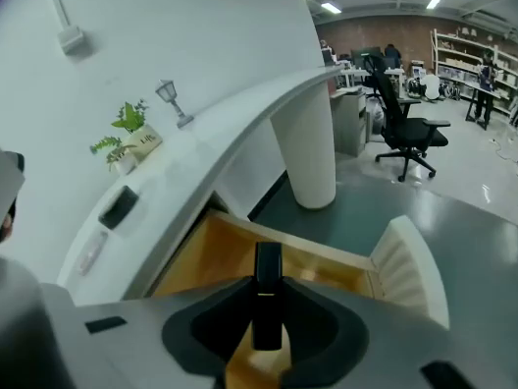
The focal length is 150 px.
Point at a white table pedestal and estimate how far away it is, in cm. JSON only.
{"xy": [310, 150], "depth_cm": 62.9}
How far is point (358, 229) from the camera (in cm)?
75.6
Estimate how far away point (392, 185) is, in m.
0.853
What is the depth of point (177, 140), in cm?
27.0
